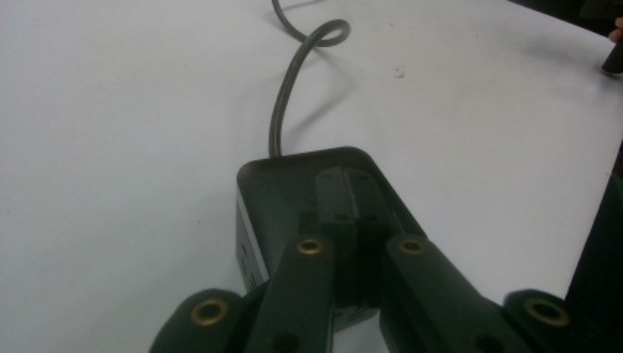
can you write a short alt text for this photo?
a dark robot gripper reaches over a black box with a grey cord on a white table.
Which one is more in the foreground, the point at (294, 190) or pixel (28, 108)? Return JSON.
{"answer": "point at (294, 190)"}
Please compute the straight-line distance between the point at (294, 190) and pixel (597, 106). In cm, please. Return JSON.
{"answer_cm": 41.5}
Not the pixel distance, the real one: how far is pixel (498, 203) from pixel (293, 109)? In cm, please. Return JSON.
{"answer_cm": 16.3}
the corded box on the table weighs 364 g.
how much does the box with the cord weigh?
364 g
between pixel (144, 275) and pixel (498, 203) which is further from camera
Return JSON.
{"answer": "pixel (498, 203)"}
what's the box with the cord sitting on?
the box with the cord is on a white tabletop.
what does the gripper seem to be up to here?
reaching for or grasping the corded black box
